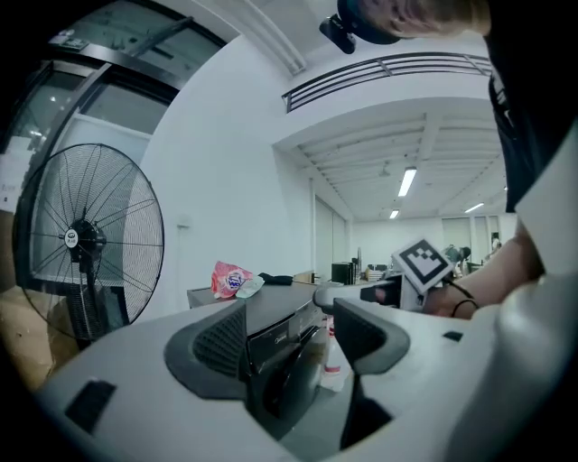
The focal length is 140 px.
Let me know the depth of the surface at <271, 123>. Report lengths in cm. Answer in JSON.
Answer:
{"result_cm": 163.5}
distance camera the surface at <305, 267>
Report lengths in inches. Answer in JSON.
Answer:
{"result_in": 86.7}
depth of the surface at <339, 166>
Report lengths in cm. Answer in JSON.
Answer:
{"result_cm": 243.6}
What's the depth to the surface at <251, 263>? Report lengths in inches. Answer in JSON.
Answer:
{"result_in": 50.5}
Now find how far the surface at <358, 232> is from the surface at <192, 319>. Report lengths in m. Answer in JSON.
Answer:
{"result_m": 5.573}
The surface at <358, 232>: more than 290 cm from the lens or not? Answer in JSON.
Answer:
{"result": true}
